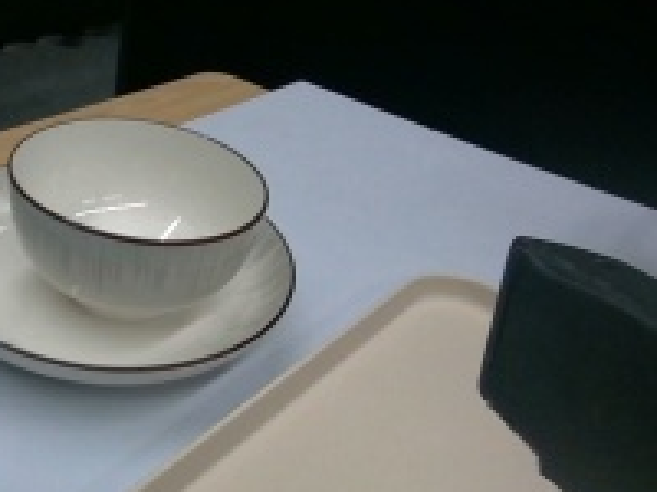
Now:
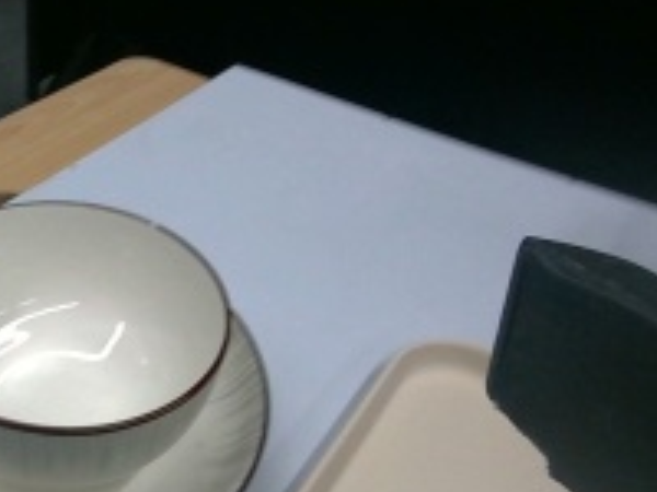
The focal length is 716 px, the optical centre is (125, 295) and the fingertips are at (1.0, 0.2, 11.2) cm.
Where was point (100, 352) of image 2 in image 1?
[160, 233]
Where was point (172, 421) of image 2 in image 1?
[216, 258]
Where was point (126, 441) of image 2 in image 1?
[178, 260]
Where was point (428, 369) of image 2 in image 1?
[433, 297]
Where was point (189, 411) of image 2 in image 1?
[230, 257]
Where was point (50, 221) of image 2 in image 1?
[133, 131]
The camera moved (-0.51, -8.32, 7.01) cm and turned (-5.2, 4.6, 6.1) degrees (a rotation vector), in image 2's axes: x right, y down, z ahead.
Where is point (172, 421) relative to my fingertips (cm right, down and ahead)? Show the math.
Same point in image 1: (216, 258)
Lens distortion: small
Corrected for the turn = (216, 258) rotated by (5.2, -4.6, -6.1) degrees = (151, 186)
Shift in y = 186 - 421 = -235 px
Pixels from centre = 186 - 295 = -109 px
Depth = (focal length * move down - pixels from centre * move ahead) / shift = (716 * (-8.32) - (-109) * 7.01) / (-235) = (-5957.12 - (-764.09)) / (-235) = -5193.03 / (-235) = 22.1 cm
Right of the camera = (x - centre x) * depth / focal length = (172 - 125) * 22.1 / 716 = 1.5 cm
Down from the camera = (y - centre y) * depth / focal length = (421 - 295) * 22.1 / 716 = 3.9 cm
From the fingertips = (right, down, depth) - fingertips = (1.5, 3.9, 22.1) - (1.0, 0.2, 11.2) = (0.5, 3.7, 10.9) cm
Between the fingers? no
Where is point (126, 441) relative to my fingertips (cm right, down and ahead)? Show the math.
Same point in image 1: (178, 260)
Lens distortion: small
Corrected for the turn = (178, 260) rotated by (5.2, -4.6, -6.1) degrees = (113, 192)
Shift in y = 192 - 441 = -249 px
Pixels from centre = 192 - 295 = -103 px
Depth = (focal length * move down - pixels from centre * move ahead) / shift = (716 * (-8.32) - (-103) * 7.01) / (-249) = (-5957.12 - (-722.03)) / (-249) = -5235.09 / (-249) = 21.0 cm
Right of the camera = (x - centre x) * depth / focal length = (126 - 125) * 21.0 / 716 = 0.0 cm
Down from the camera = (y - centre y) * depth / focal length = (441 - 295) * 21.0 / 716 = 4.3 cm
From the fingertips = (right, down, depth) - fingertips = (0.0, 4.3, 21.0) - (1.0, 0.2, 11.2) = (-1.0, 4.1, 9.8) cm
Between the fingers? no
